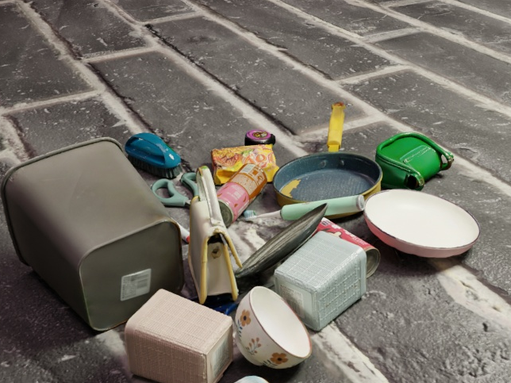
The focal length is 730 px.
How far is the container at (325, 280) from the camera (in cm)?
103.6
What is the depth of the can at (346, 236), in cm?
114.4
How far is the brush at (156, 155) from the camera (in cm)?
141.7
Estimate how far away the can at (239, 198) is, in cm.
128.6
